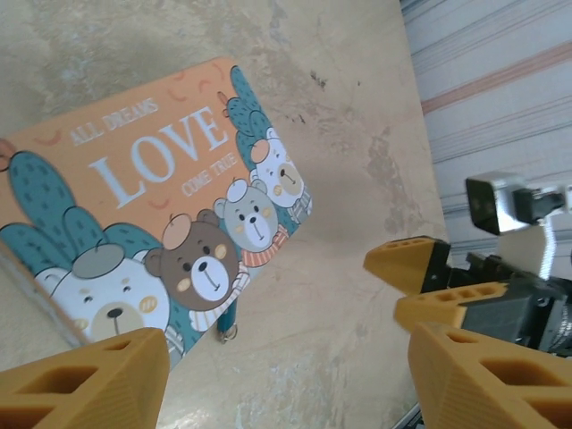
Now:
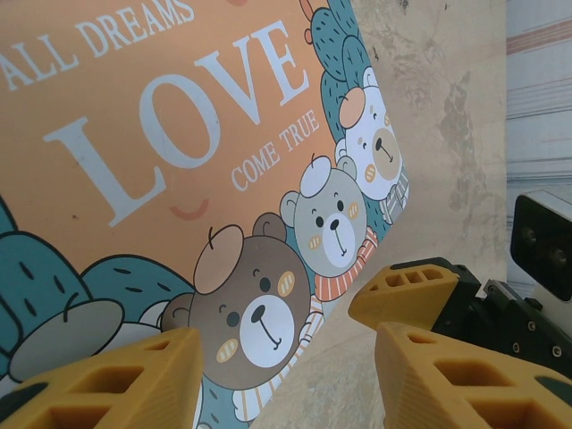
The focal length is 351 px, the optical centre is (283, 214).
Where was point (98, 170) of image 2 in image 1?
[112, 181]
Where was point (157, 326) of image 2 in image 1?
[142, 262]
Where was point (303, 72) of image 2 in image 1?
[223, 132]
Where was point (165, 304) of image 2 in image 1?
[147, 251]
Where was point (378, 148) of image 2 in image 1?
[282, 175]
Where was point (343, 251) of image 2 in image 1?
[261, 237]
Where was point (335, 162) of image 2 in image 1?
[250, 182]
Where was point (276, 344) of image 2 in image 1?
[216, 287]
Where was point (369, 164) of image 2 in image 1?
[276, 185]
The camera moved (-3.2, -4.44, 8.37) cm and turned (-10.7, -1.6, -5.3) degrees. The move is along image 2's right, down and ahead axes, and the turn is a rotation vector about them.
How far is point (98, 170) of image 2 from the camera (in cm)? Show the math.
Match in image 1: (112, 181)
Lens distortion: small
Corrected for the turn = (112, 181) rotated by (10.7, 1.6, 5.3) degrees = (124, 98)
Disparity in y = 98 - 170 = -72 px
Pixels from centre = 98 - 214 = -116 px
Depth = (focal length * move down - pixels from centre * move ahead) / disparity = (351 * (-4.44) - (-116) * 8.37) / (-72) = (-1558.44 - (-970.92)) / (-72) = -587.52 / (-72) = 8.2 cm
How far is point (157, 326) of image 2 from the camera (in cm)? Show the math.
Match in image 1: (142, 262)
Lens distortion: small
Corrected for the turn = (142, 262) rotated by (10.7, 1.6, 5.3) degrees = (153, 184)
Disparity in y = 184 - 326 = -142 px
Pixels from centre = 184 - 214 = -30 px
Depth = (focal length * move down - pixels from centre * move ahead) / disparity = (351 * (-4.44) - (-30) * 8.37) / (-142) = (-1558.44 - (-251.1)) / (-142) = -1307.34 / (-142) = 9.2 cm
